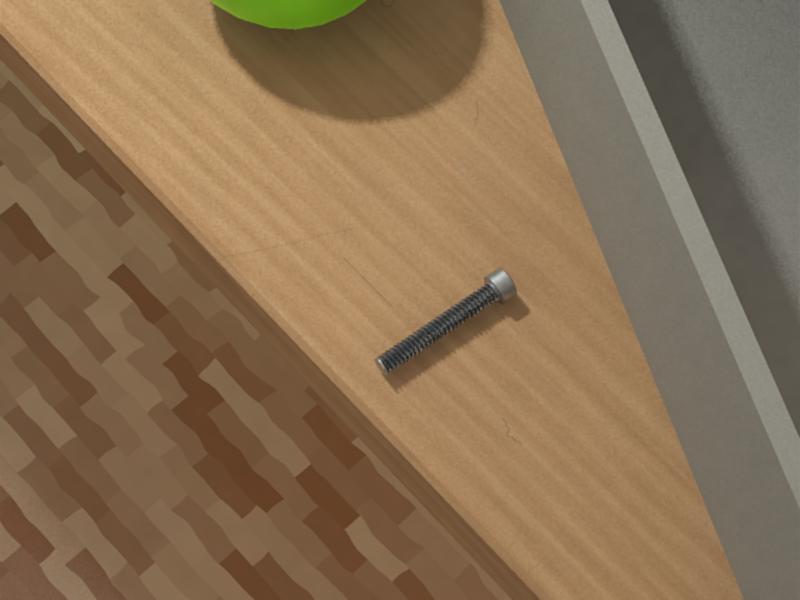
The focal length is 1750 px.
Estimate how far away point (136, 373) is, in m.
1.235
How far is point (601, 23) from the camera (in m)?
0.437
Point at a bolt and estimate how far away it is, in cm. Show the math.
Pixel: (449, 320)
Endpoints: (378, 367), (511, 278)
Span in the image = sqrt((511 - 378)**2 + (367 - 278)**2) = 160 px
Physical span ~ 4.4 cm
Distance from the camera = focal length * physical span / span in the image = 1750 * 4.4 / 160 = 48.1 cm
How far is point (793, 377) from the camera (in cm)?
47.5
